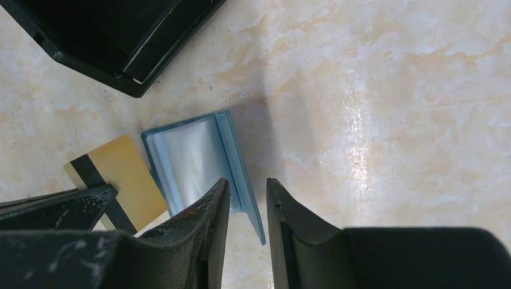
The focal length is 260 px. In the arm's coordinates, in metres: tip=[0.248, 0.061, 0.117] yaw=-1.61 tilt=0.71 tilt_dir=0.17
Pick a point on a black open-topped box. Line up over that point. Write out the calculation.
Black open-topped box: pixel (115, 39)
Where the gripper would land: (269, 148)
Error right in the image ≈ -0.148 m
Error up in the image ≈ 0.103 m
Image right, in the arm's axes = (cos(yaw), sin(yaw)) = (cos(-1.61), sin(-1.61)) = (-0.039, -0.999)
Image up, in the arm's axes = (-sin(yaw), cos(yaw)) = (0.999, -0.039)
Move = error right · image right + error up · image up = -0.148 · (-0.039, -0.999) + 0.103 · (0.999, -0.039) = (0.109, 0.144) m
Target = tip + move = (0.248, 0.061) + (0.109, 0.144) = (0.357, 0.205) m
Length of the move = √(0.109² + 0.144²) = 0.181 m
Lined up before moving (within 0.02 m)? 0.181 ≥ 0.02, so no
